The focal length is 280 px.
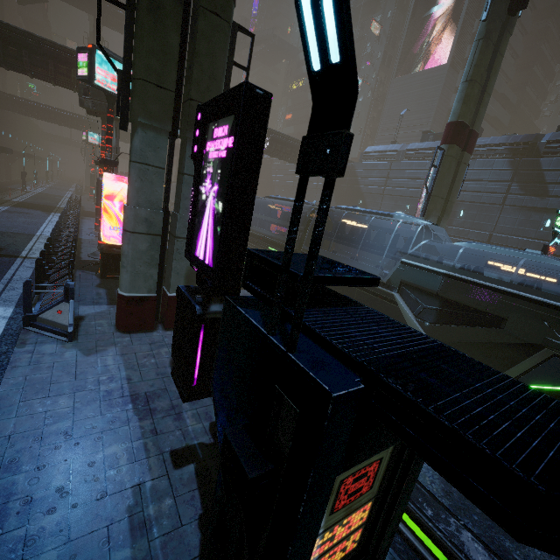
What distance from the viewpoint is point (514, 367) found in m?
8.86

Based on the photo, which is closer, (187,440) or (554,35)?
(187,440)

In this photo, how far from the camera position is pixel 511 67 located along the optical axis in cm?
4047

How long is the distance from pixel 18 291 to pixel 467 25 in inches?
2181

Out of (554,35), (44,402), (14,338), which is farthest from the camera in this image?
(554,35)

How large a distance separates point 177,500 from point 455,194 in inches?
703

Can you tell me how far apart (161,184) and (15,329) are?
5386 mm

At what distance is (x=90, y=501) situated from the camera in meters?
3.87

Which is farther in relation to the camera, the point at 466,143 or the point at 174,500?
the point at 466,143

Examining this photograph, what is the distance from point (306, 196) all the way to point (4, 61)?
111 ft

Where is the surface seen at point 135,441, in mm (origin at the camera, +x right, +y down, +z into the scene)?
(-2529, 2820, 4891)

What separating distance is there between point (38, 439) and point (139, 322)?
3895 mm

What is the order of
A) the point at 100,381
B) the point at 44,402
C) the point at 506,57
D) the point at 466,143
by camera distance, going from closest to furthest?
the point at 44,402, the point at 100,381, the point at 466,143, the point at 506,57

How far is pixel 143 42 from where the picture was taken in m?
6.36

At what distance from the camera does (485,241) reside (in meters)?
24.2

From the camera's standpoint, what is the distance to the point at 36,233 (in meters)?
17.2

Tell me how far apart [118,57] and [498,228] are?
28.6m

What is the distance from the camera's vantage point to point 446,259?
87.6 ft

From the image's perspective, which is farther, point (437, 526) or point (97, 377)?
point (97, 377)

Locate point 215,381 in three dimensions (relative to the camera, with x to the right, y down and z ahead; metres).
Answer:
(-0.67, 1.07, 2.94)

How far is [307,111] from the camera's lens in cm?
5894

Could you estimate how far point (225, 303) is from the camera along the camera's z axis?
2783 millimetres

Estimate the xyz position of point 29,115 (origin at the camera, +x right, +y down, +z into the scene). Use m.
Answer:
(-37.21, -24.35, 41.56)
